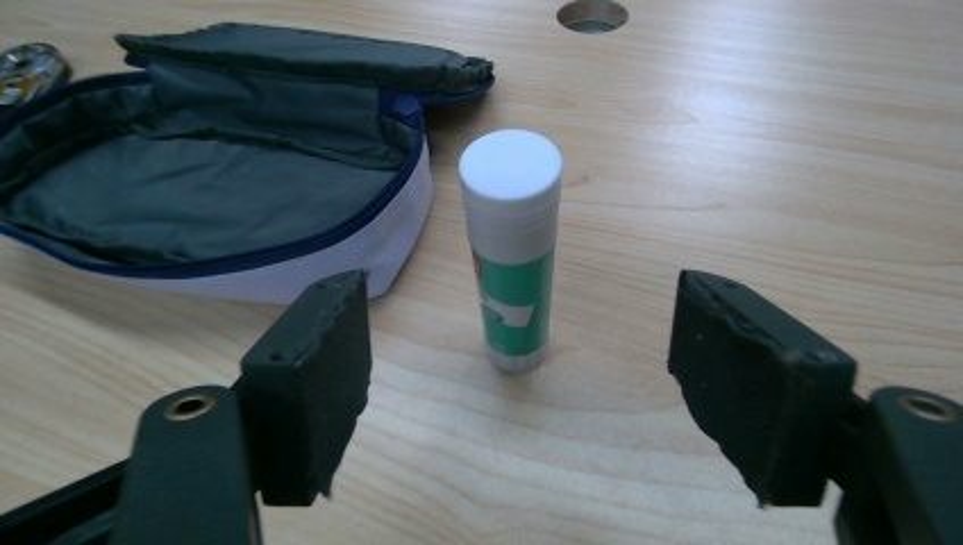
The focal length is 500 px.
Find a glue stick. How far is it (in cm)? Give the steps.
Pixel: (509, 250)
Endpoints: (471, 252), (553, 252)
Apparent span = 553 - 471 = 82 px
Actual span ≈ 2.3 cm
Depth = focal length × actual span / apparent span = 500 × 2.3 / 82 = 14.0 cm
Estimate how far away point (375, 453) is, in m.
0.178
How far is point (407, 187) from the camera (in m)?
0.207
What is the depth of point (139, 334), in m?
0.217
